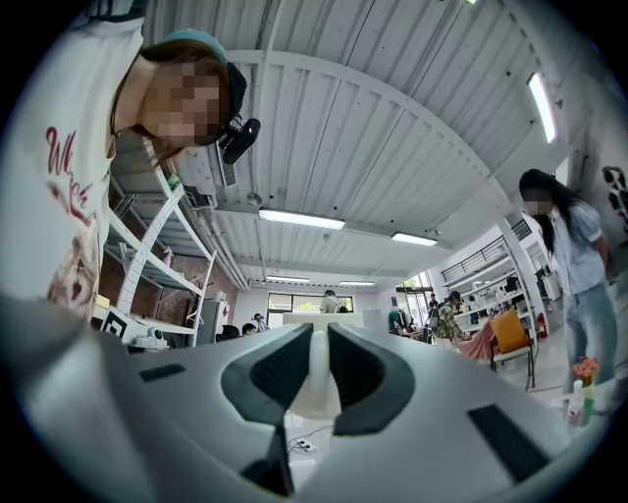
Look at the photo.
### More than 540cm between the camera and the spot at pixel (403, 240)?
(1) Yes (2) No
(2) No

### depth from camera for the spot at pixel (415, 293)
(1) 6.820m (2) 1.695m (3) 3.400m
(1) 6.820m

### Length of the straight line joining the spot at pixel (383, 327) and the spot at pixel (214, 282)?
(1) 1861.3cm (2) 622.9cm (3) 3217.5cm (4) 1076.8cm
(2) 622.9cm

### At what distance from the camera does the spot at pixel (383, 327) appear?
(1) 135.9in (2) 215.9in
(2) 215.9in

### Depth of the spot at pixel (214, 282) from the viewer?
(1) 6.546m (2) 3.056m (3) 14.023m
(2) 3.056m

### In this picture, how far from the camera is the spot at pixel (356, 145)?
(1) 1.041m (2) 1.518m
(2) 1.518m

